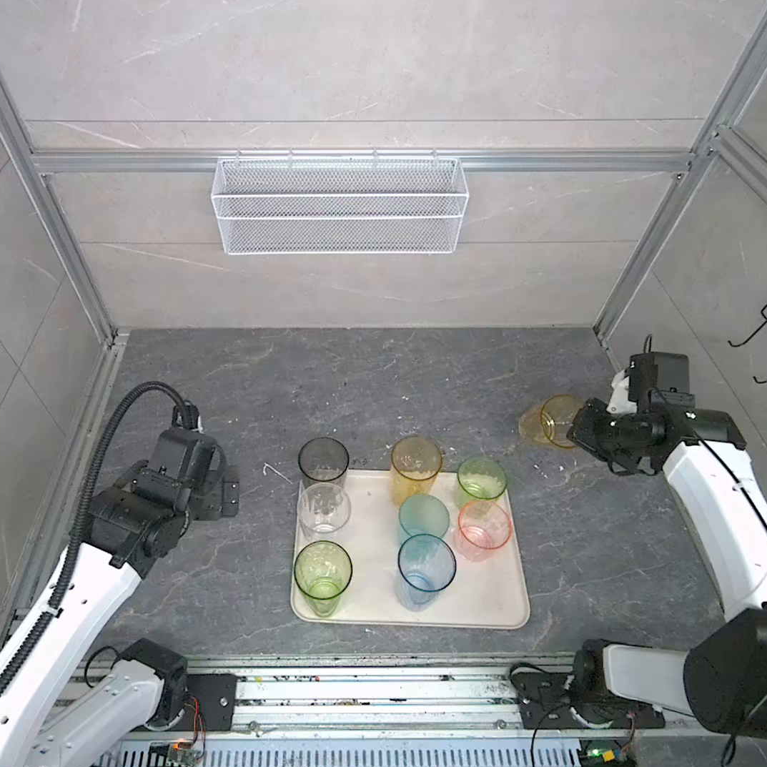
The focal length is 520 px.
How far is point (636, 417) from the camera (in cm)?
60.3
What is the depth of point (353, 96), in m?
0.870
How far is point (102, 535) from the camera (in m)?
0.488
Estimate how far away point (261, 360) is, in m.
1.186
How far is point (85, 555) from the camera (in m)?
0.474
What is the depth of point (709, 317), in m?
0.952
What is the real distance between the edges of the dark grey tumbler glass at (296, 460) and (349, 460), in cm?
8.8
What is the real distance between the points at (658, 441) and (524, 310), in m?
0.706
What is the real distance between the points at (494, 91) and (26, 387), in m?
0.972
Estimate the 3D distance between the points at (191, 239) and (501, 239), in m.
0.645
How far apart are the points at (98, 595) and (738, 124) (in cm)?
115.8
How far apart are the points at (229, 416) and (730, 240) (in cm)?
96.4
